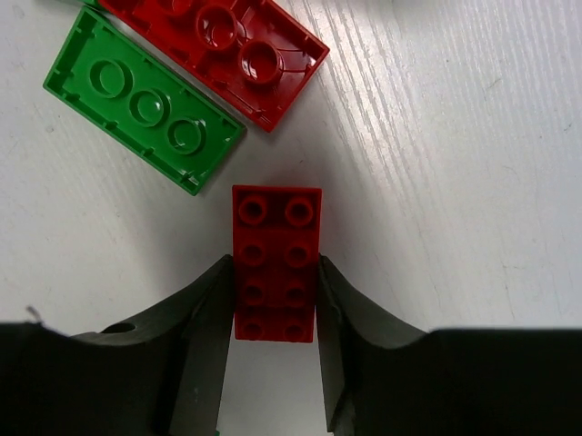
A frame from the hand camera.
Between the studded red brick near column 275, row 228 and the flat red plate near column 219, row 46, the one lying at greater depth is the studded red brick.
By my estimate, point column 379, row 206 is 14.4 centimeters from the camera.
The distance between the camera and the flat green plate near column 144, row 111 comes out to 12.8 centimeters.
The distance between the lens and point column 51, row 327 is 16.7 centimeters.
Seen from the camera, point column 527, row 123 lies at a depth of 13.2 centimeters.
The distance of the flat red plate near column 219, row 46 from point column 435, row 118 is about 8.1 centimeters.
In this photo, of point column 190, row 247 and point column 494, row 338, the more distant one is point column 190, row 247.
Point column 435, row 118 lies at roughly 13.3 centimeters from the camera.
